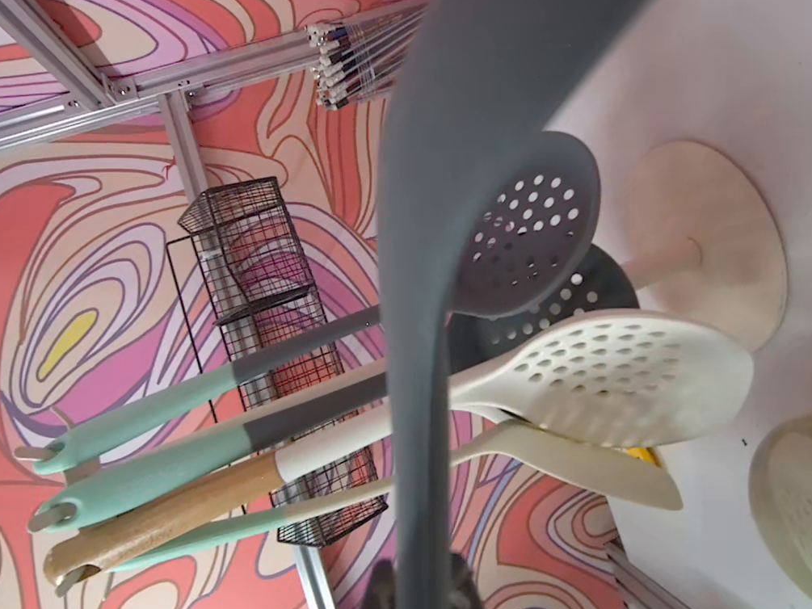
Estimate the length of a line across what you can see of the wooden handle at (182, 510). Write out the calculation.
Real size ≈ 12.0 cm
Edges: (44, 571), (277, 470)
Size in the image = √((277 - 44)² + (571 - 470)²) = 254 px
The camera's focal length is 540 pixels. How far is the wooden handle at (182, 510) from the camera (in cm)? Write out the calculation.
Depth = focal length × real size / size in the image = 540 × 12.0 / 254 = 25.5 cm
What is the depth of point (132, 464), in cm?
27.7
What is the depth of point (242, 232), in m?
0.70
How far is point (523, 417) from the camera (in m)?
0.30
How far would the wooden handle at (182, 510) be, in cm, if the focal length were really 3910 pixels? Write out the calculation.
Depth = focal length × real size / size in the image = 3910 × 12.0 / 254 = 184.7 cm
